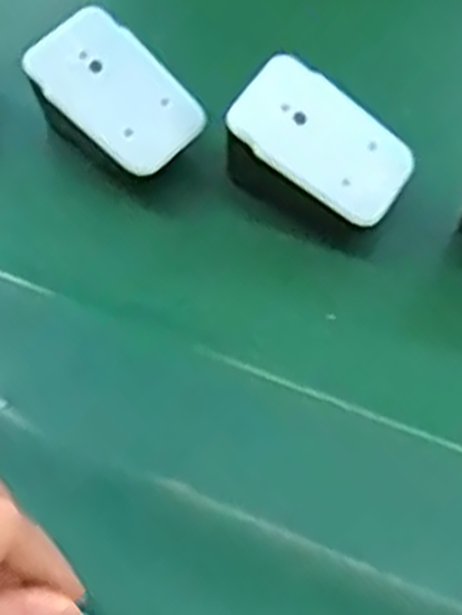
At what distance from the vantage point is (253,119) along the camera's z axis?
1.224 ft

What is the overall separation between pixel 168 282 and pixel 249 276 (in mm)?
32

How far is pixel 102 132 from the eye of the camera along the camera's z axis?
382mm

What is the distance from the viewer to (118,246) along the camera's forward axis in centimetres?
40.2

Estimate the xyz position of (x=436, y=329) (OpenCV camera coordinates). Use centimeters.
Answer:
(7.7, 0.8, 38.3)

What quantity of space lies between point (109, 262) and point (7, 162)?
0.065 meters

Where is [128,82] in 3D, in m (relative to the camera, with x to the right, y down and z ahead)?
(-0.040, -0.088, 0.388)

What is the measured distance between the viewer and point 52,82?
382 millimetres

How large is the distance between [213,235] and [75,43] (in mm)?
93

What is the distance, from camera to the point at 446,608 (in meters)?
0.334

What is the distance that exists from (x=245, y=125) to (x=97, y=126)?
5.8 cm

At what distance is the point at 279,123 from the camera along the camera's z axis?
37.5 centimetres

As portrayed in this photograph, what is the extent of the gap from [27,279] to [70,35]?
98 millimetres

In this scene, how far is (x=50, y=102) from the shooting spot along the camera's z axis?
0.383 m

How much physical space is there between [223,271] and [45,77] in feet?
0.335

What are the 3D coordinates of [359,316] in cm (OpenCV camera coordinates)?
(4.9, 0.4, 38.4)

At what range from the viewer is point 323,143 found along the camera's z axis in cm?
37.9

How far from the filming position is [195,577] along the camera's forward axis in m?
0.342
